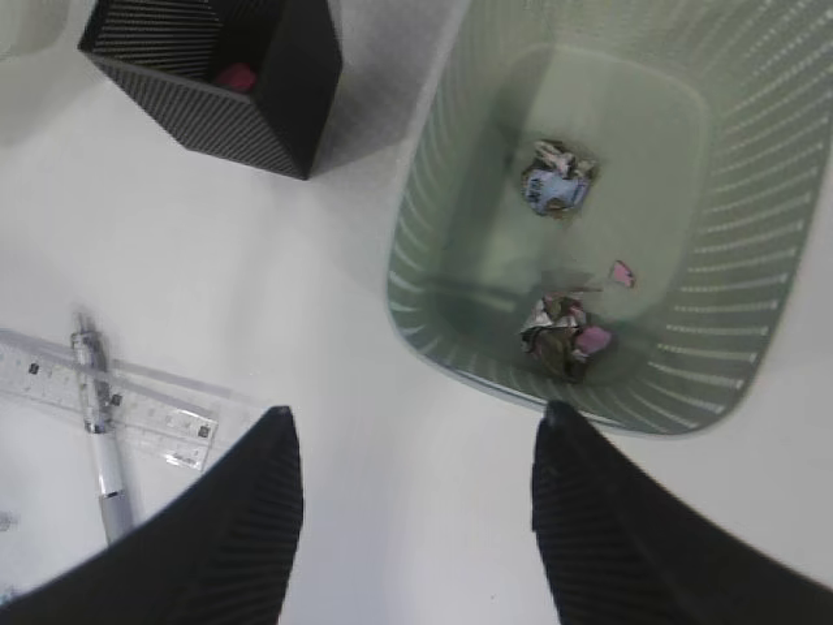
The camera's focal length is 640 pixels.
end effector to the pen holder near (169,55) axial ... 0.225 m.
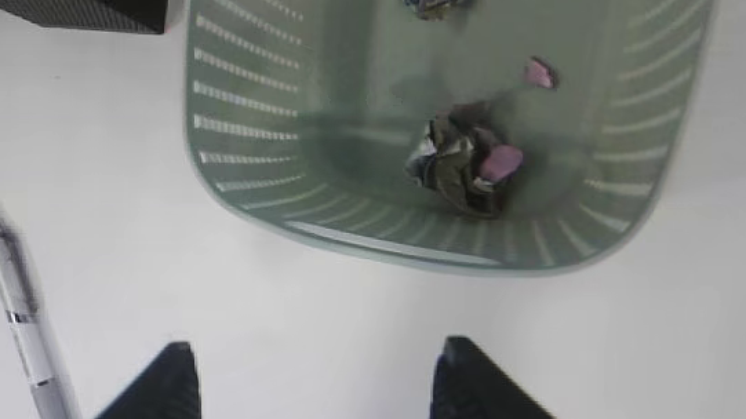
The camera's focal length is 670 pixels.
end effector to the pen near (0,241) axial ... 0.217 m.
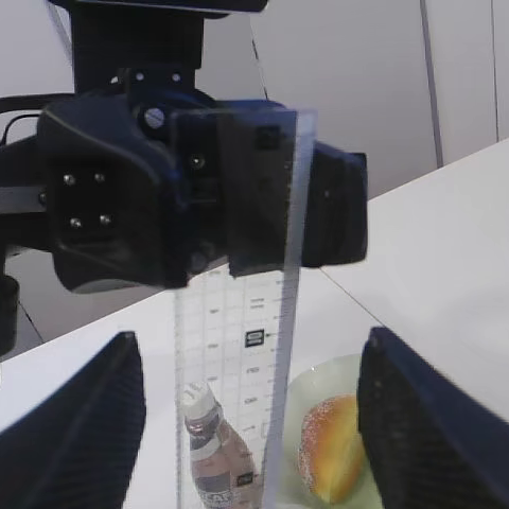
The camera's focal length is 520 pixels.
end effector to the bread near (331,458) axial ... 0.254 m.
